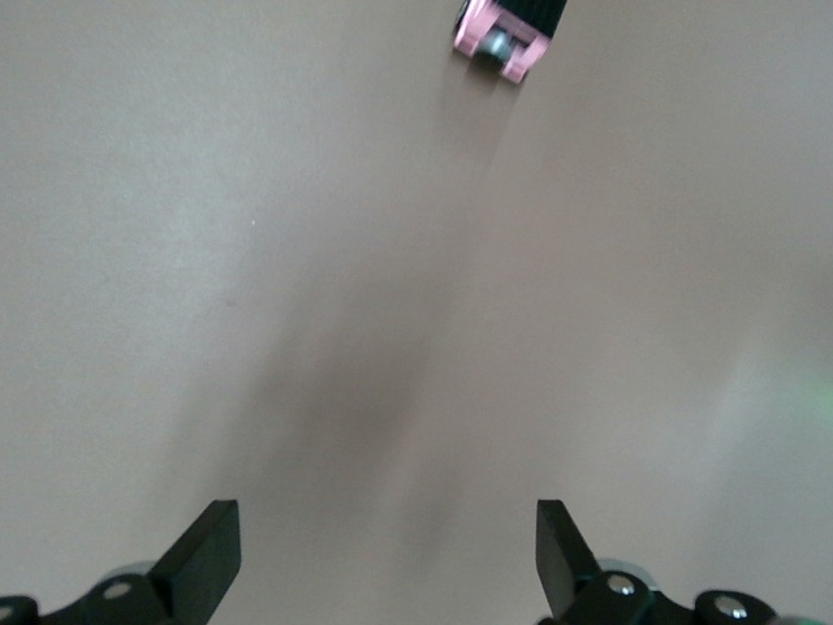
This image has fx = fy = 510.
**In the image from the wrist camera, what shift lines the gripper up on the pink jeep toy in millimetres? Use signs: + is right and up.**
[61, 216]

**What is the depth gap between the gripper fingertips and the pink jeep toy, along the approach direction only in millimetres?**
146

